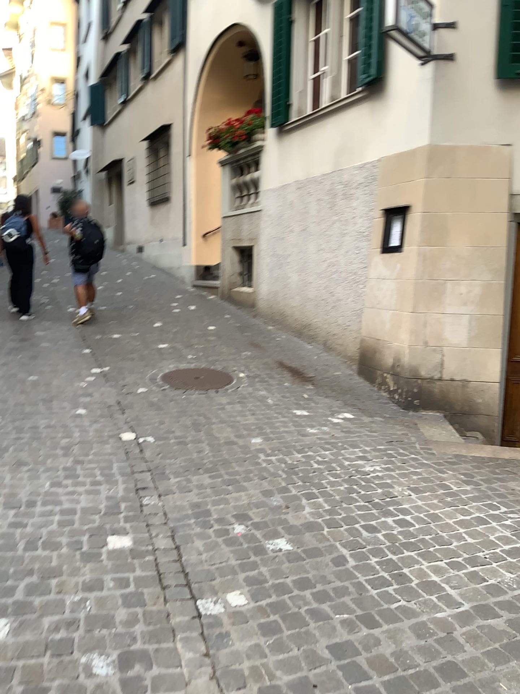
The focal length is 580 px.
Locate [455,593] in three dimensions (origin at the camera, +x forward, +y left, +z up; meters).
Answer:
(2.32, -0.79, -1.02)

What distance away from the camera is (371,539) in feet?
9.04

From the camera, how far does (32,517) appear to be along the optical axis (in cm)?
282

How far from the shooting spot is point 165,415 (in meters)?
4.53

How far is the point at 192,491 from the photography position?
3.25 metres

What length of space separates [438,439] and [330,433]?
824 millimetres

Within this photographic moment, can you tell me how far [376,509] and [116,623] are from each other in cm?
151

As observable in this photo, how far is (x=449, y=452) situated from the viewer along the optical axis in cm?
404

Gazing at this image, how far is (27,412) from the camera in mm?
4383

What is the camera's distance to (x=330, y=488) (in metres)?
3.35

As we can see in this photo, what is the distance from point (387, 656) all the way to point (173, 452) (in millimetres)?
2098

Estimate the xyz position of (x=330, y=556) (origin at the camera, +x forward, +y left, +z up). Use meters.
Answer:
(2.61, -0.32, -0.97)

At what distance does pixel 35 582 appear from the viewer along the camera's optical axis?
7.48 ft

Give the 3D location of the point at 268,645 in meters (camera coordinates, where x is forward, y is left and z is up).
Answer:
(2.03, -0.03, -1.07)

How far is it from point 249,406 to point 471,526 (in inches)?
90.3

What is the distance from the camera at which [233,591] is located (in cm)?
234

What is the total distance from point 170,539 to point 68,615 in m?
0.68

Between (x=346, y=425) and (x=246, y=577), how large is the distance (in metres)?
2.28
